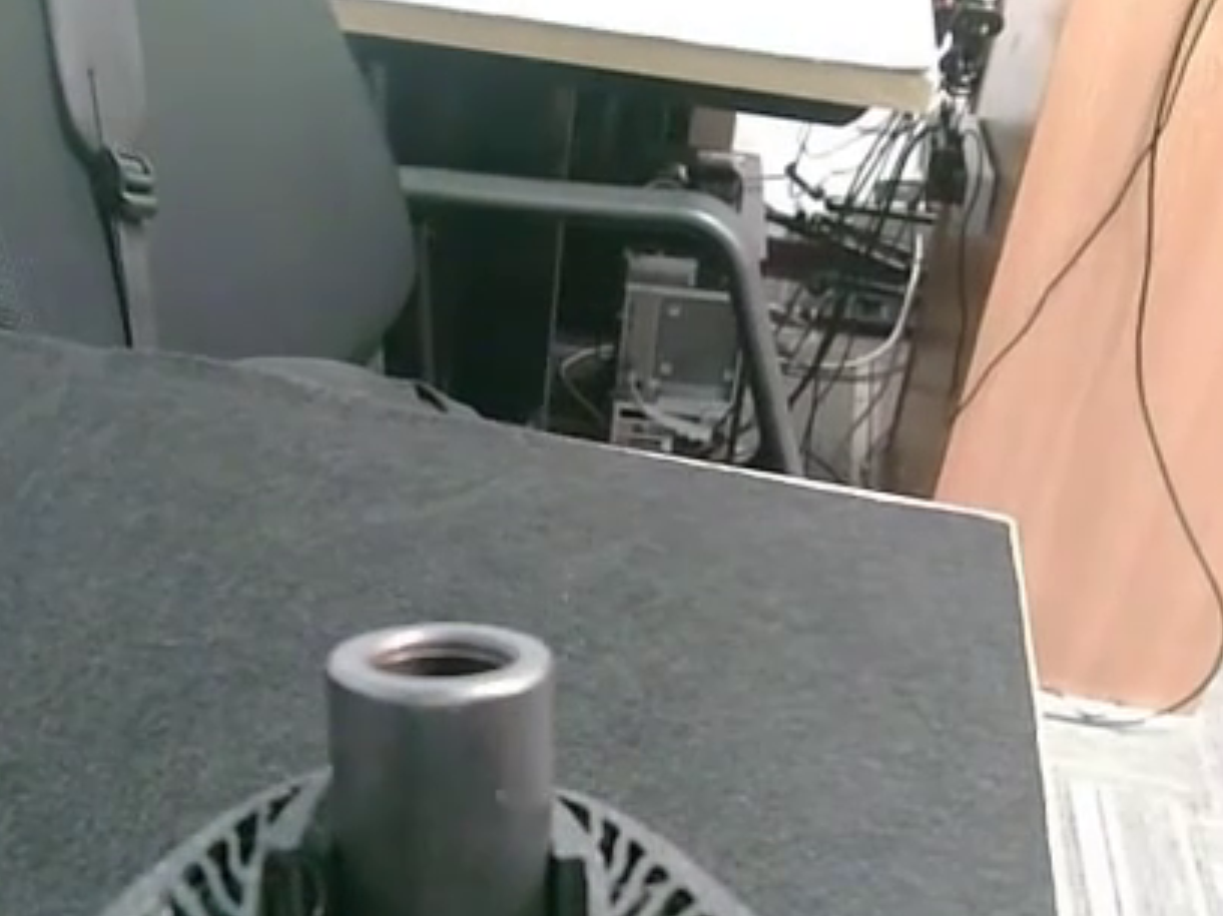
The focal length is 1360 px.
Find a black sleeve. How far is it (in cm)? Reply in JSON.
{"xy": [437, 767], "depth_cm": 11.1}
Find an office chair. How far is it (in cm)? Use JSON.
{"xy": [268, 133], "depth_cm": 66.7}
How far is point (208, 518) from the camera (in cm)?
36.0
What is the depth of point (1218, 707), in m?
1.310
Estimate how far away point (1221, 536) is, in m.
1.172
